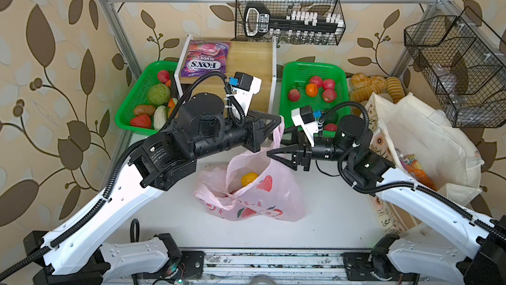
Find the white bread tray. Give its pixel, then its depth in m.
(362, 85), 1.150 m
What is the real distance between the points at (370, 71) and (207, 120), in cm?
102.3
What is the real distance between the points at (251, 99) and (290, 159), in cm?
20.6
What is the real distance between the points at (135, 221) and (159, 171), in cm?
47.0
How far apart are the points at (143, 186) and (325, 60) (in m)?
0.983
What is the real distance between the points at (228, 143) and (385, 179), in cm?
33.0
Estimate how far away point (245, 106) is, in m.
0.495
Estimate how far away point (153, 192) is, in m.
0.414
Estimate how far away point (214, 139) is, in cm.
46.3
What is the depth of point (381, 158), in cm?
57.7
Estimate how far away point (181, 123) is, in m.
0.414
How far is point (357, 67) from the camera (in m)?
1.188
